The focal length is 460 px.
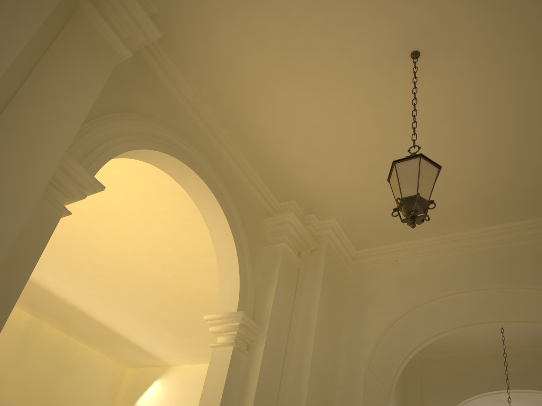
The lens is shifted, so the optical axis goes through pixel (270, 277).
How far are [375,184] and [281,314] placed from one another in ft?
8.12

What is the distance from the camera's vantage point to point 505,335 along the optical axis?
34.0ft

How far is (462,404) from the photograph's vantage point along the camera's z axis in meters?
10.9

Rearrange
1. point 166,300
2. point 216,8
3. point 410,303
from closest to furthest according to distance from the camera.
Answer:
point 216,8, point 410,303, point 166,300

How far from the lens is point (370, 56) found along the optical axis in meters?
5.43

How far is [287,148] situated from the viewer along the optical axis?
6833 mm

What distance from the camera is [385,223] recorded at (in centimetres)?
787

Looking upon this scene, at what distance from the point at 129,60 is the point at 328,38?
7.68 ft

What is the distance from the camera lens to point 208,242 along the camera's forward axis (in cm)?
943

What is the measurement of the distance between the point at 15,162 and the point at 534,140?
5.98 meters

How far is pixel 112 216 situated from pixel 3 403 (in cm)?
792

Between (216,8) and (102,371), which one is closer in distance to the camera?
(216,8)

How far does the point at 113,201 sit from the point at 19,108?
5.12 metres

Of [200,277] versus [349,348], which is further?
[200,277]

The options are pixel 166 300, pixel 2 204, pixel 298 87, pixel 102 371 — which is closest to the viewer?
pixel 2 204

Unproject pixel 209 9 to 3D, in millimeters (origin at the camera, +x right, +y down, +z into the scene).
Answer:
(-703, -3049, 5284)

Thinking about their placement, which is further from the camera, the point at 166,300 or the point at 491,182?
the point at 166,300

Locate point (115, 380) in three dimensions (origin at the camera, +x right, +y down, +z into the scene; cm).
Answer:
(-568, 379, 1694)

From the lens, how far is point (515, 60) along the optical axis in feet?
17.0

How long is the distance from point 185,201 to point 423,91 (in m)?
4.49

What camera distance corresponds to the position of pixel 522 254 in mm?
7175

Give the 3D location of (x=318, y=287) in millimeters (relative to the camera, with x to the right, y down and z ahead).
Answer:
(782, 179, 7563)

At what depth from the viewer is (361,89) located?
5.81 metres
